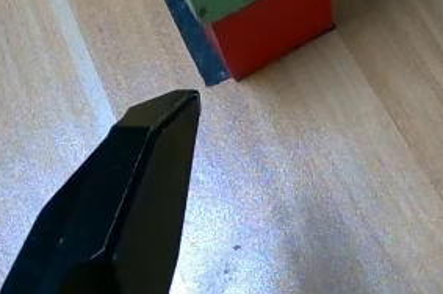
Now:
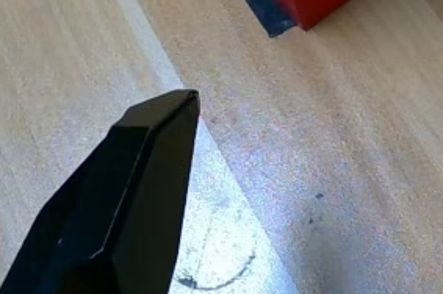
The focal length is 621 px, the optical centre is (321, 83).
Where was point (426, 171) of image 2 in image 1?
[338, 231]
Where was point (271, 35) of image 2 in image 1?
[207, 84]
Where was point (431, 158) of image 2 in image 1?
[344, 219]
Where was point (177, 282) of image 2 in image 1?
out of view
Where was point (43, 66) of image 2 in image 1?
out of view
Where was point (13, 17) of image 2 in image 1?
out of view
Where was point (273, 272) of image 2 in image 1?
out of view
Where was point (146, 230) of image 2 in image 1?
on the gripper
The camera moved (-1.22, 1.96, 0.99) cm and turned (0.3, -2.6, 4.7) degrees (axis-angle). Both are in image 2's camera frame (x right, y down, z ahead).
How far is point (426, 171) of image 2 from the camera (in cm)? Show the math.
In image 1: (338, 231)
Lens distortion: small
Without the rotation = (338, 231) rotated by (-0.3, 2.6, -4.7) degrees = (379, 232)
Shift in y = 232 - 171 = 61 px
Pixels from centre = 232 - 83 = 149 px
Depth = (focal length * move down - pixels from centre * move ahead) / shift = (621 * 1.96 - 149 * 0.99) / 61 = (1217.16 - 147.51) / 61 = 1069.65 / 61 = 17.5 cm
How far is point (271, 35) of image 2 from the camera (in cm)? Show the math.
In image 1: (207, 84)
Lens distortion: small
Without the rotation = (207, 84) rotated by (-0.3, 2.6, -4.7) degrees = (236, 95)
Shift in y = 95 - 35 = 60 px
Pixels from centre = 95 - 83 = 12 px
Depth = (focal length * move down - pixels from centre * move ahead) / shift = (621 * 1.96 - 12 * 0.99) / 60 = (1217.16 - 11.88) / 60 = 1205.28 / 60 = 20.1 cm
